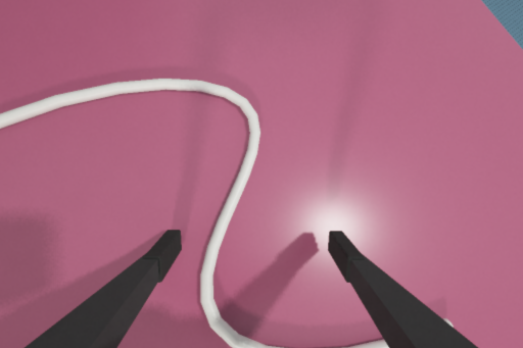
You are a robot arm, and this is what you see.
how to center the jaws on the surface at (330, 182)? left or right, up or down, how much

Adjust 4.8 centimeters to the right and 2.5 centimeters up.

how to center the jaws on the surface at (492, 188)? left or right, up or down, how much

Adjust 17.2 centimeters to the right and 1.7 centimeters up.

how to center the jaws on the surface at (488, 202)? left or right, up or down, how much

Adjust 16.5 centimeters to the right and 0.8 centimeters up.

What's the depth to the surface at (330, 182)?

Its depth is about 15.7 centimeters.

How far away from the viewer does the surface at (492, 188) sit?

Roughly 17.6 centimeters from the viewpoint.

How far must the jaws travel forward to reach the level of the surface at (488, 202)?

4.1 centimeters.

